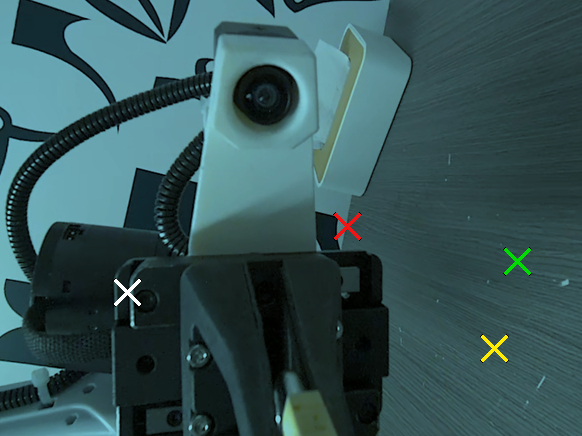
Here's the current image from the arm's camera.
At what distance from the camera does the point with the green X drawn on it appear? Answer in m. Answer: 0.323 m
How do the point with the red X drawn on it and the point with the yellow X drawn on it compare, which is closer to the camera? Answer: the point with the yellow X drawn on it
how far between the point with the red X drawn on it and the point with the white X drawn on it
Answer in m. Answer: 0.507 m
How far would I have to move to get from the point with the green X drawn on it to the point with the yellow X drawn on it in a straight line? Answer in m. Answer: 0.058 m
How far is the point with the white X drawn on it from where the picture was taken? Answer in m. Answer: 0.179 m
